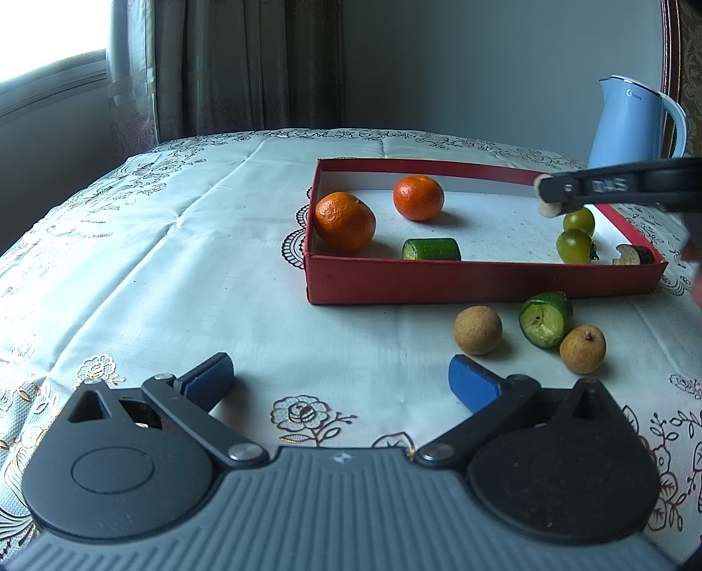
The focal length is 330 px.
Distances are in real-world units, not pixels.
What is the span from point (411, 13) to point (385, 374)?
4.339 feet

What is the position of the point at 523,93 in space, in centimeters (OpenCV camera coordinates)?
(65.6, -67.4, 92.1)

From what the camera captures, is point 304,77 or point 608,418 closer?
point 608,418

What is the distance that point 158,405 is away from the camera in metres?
0.076

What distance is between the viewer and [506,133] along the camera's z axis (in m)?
1.034

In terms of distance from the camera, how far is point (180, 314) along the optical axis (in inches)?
7.23

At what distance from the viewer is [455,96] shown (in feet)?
3.410

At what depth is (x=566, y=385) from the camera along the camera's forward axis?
13.9 centimetres

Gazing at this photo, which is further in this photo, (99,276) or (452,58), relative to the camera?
(452,58)

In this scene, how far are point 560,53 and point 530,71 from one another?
0.154 m

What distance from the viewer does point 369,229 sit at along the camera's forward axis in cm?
22.4

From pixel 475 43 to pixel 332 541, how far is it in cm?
133.4

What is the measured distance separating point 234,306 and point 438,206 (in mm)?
184

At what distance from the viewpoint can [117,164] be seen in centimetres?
66.2

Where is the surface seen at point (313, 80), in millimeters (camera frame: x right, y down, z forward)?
(-115, -756, 1081)

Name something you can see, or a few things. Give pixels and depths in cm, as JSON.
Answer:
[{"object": "tablecloth", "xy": [176, 264], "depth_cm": 22.7}]

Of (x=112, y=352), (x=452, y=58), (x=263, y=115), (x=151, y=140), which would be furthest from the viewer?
(x=452, y=58)

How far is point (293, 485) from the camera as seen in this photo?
52 mm
